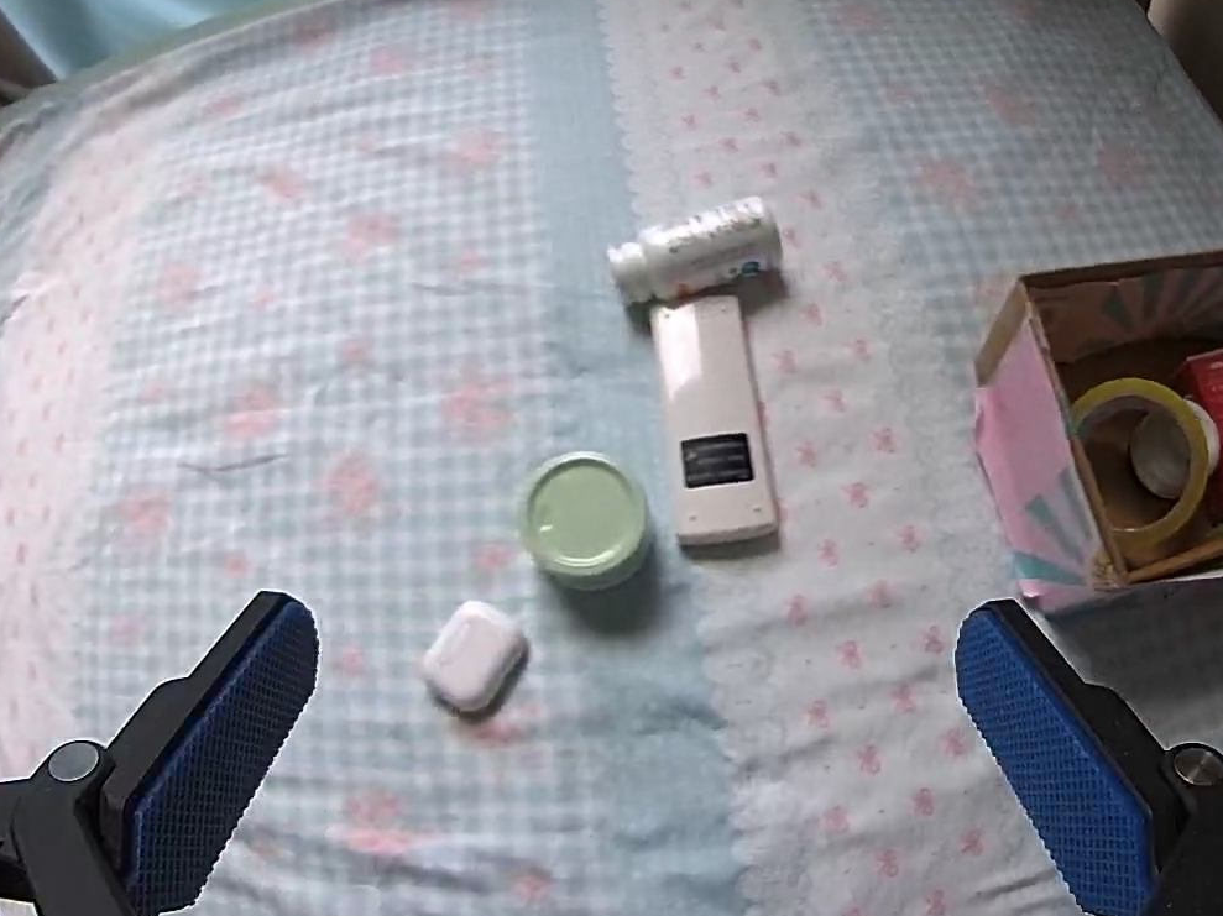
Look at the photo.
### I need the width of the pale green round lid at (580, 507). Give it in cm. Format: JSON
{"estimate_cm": 7}

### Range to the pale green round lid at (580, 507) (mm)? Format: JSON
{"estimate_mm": 396}

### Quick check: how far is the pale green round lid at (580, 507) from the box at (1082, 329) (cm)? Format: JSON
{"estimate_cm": 32}

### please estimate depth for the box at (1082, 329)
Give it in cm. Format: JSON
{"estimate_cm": 41}

